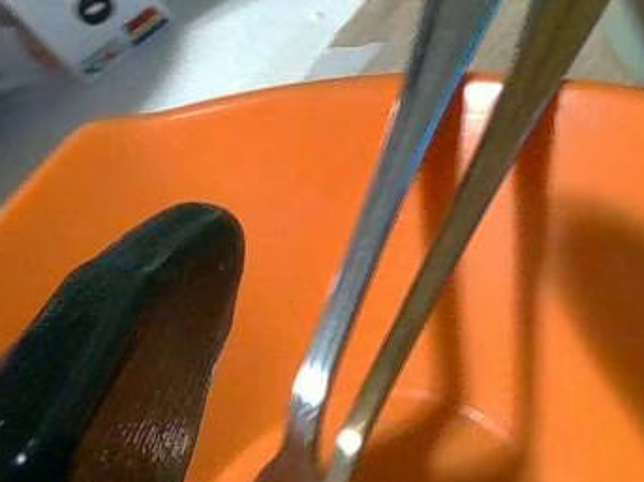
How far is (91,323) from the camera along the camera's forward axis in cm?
7.4

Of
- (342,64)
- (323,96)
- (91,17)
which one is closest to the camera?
(323,96)

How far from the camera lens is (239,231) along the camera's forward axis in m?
0.105

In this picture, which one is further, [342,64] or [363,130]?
[342,64]

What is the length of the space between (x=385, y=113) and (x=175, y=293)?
0.260 ft

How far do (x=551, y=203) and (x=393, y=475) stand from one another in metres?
0.070

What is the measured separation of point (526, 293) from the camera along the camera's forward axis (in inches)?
6.01

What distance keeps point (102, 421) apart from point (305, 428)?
3.30 inches

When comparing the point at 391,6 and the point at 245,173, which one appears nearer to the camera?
the point at 245,173

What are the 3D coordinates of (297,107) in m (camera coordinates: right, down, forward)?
(-0.005, -0.028, 0.160)

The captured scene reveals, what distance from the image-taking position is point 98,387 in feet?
0.223

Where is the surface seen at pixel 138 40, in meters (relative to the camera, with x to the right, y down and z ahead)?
(-0.077, -0.085, 0.325)

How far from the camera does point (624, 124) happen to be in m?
0.125

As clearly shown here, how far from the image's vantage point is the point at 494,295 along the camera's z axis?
15.7 centimetres

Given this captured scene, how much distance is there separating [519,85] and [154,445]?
85 millimetres

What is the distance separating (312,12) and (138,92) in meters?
0.076

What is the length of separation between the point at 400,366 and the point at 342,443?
0.019 metres

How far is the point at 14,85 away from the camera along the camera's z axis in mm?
329

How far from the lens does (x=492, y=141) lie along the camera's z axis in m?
0.130

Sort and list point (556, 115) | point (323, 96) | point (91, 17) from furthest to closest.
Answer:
point (91, 17) → point (323, 96) → point (556, 115)

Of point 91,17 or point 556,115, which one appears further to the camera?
point 91,17

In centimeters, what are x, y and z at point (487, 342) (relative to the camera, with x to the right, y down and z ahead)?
(3.5, 2.2, 16.1)

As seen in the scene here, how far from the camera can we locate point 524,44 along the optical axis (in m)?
0.131
